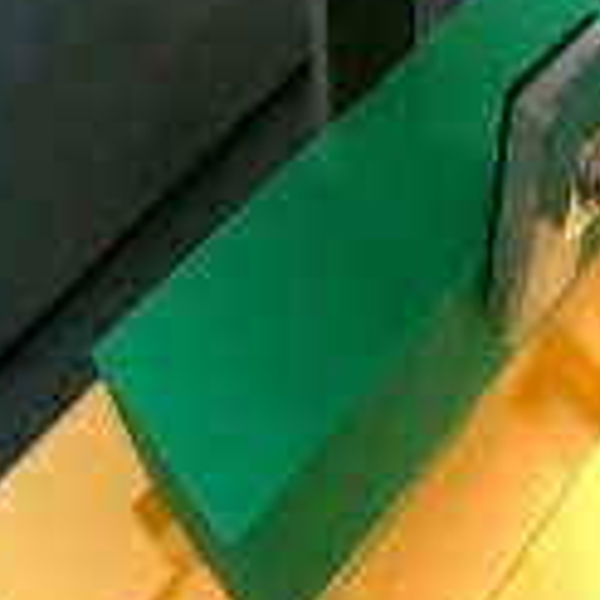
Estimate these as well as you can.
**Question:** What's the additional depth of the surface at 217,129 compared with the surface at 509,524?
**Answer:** 13.9 cm.

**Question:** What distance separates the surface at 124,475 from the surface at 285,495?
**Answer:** 14.8 cm.

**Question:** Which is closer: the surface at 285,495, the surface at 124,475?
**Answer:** The surface at 285,495.

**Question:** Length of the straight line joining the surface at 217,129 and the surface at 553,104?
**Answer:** 27.7 cm.

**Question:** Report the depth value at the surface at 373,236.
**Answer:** 13.1 cm.

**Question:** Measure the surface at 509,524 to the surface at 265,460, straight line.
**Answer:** 14.0 cm.

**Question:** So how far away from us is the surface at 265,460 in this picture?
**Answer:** 11.4 cm.

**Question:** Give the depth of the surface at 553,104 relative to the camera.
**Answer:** 10.4 cm.

